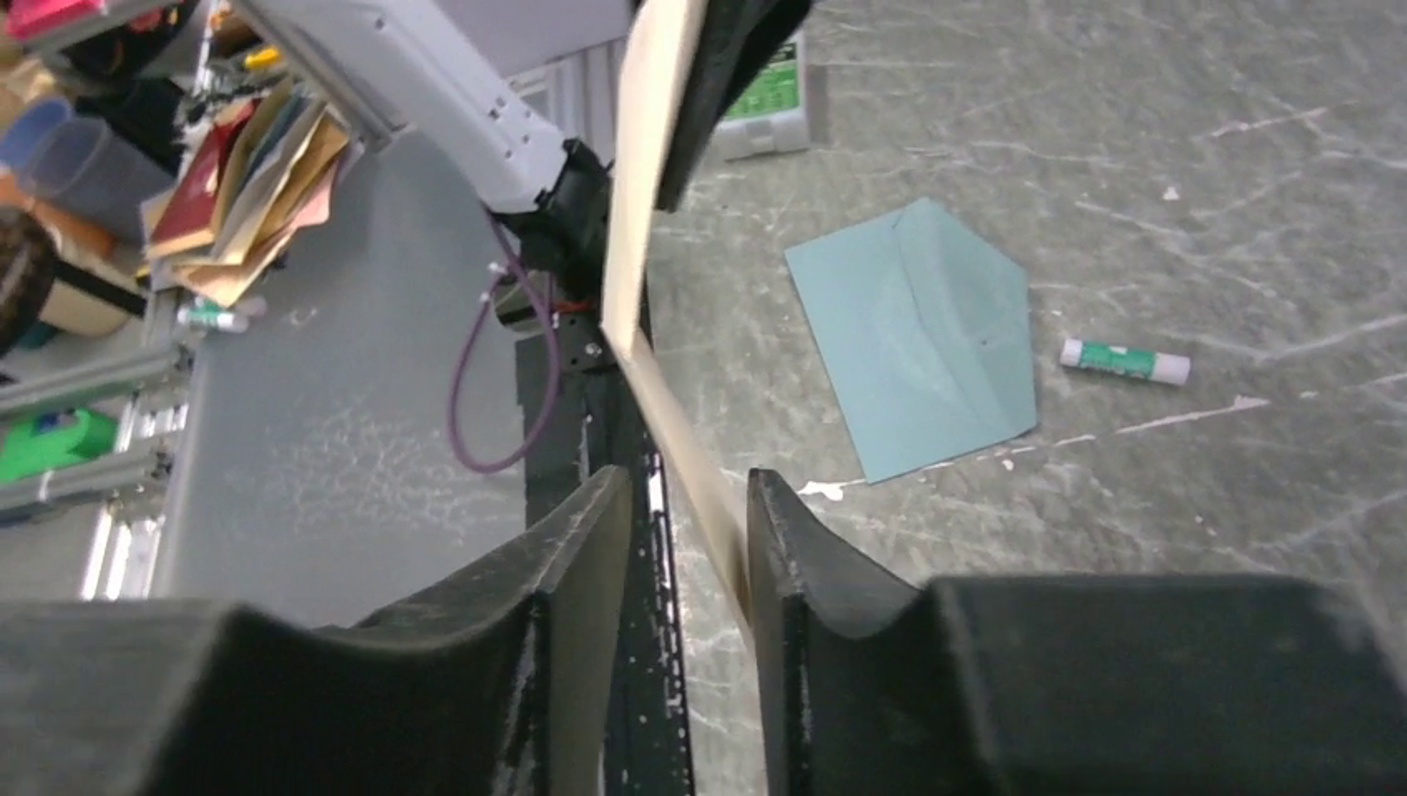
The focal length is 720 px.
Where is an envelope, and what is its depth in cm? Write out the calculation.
Pixel: (911, 289)
Edges: (827, 369), (1025, 297)
Size in the image = √((1025 − 827)² + (369 − 297)²) = 211 px
Actual size ≈ 15.9 cm
Depth = focal length × actual size ÷ size in the image = 720 × 15.9 ÷ 211 = 54.3 cm
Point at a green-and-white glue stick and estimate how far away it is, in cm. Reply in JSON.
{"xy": [1135, 364], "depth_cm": 50.5}
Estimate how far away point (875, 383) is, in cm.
56.3
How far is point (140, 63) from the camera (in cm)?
116.8
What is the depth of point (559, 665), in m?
0.083
